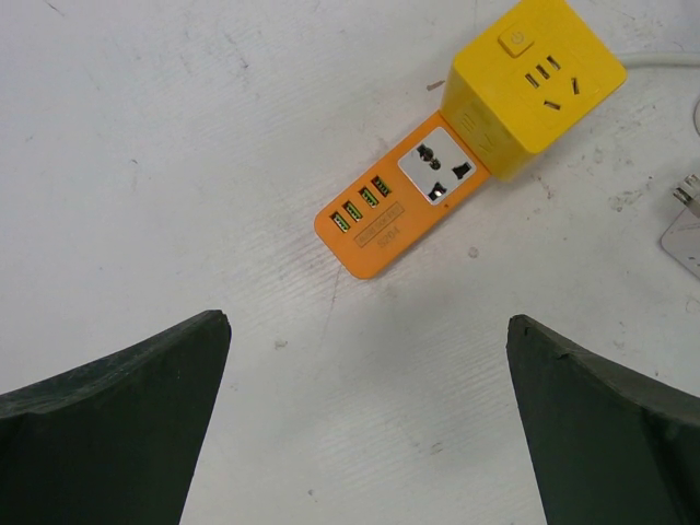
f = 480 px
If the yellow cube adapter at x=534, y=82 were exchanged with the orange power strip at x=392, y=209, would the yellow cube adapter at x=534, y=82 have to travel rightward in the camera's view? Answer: no
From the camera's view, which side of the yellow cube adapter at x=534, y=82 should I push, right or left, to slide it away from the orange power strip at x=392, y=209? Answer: left
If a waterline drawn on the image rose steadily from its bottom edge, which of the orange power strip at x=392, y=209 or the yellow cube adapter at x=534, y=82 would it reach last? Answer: the yellow cube adapter
